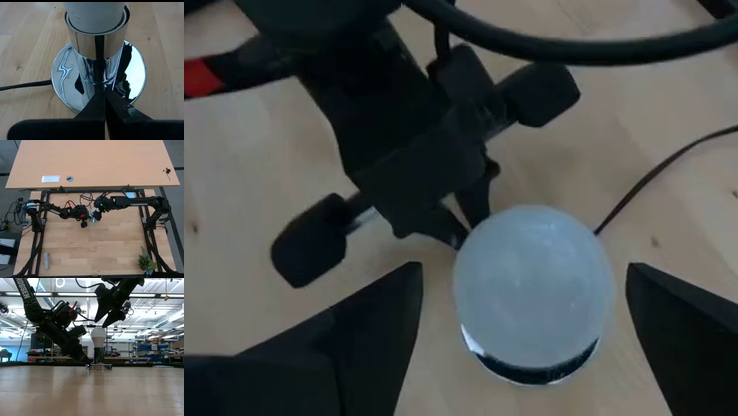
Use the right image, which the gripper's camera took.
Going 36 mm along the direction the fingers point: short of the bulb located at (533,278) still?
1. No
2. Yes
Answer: 1
